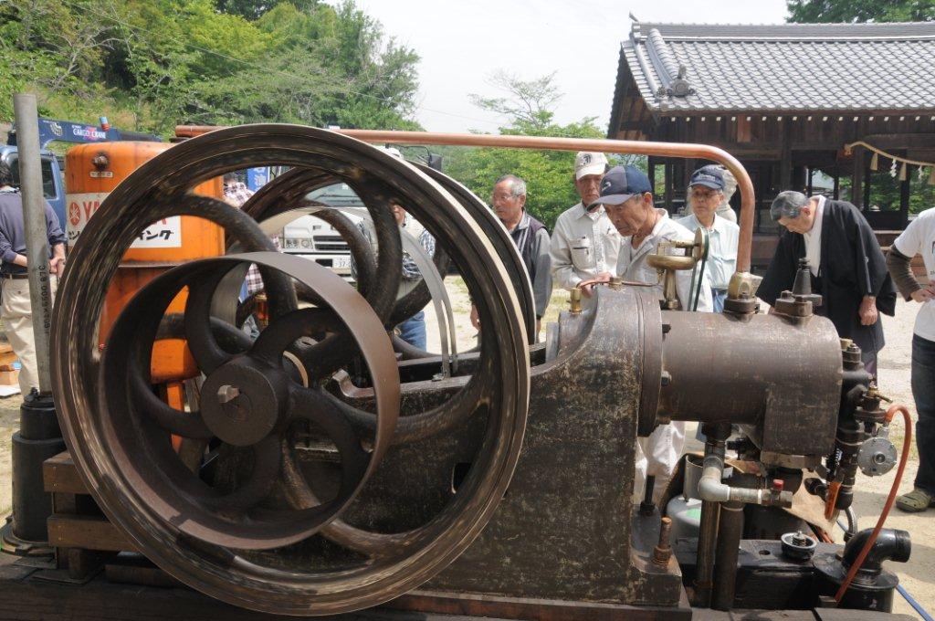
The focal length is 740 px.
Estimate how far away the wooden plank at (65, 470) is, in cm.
176.6
